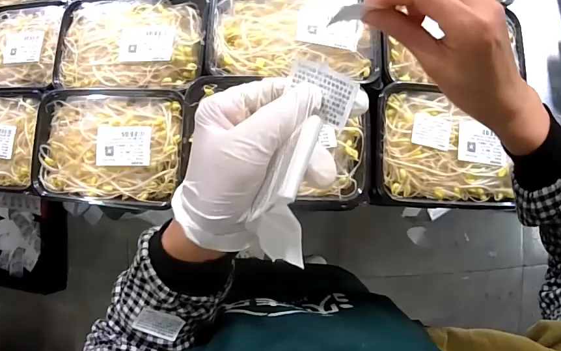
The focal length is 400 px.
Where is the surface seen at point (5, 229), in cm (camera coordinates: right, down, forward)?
(-120.4, 23.7, 145.9)

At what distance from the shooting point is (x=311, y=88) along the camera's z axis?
0.218m

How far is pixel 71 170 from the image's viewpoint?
15.69 inches

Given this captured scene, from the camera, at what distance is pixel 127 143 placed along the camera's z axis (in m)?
0.389

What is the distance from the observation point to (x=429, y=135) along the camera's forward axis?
38.1 cm

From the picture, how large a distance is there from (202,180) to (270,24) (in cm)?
24.2

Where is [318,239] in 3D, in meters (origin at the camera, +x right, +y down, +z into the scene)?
(0.145, 0.244, 1.525)

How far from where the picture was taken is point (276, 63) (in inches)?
15.94

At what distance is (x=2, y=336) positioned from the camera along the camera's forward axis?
4.627 feet

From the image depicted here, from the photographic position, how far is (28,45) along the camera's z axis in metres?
0.416

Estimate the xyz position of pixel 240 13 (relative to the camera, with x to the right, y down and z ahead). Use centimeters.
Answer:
(-4.2, -17.5, 40.8)

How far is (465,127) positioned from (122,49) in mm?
376

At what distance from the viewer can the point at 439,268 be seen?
4.870 ft

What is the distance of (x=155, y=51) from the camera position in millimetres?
405
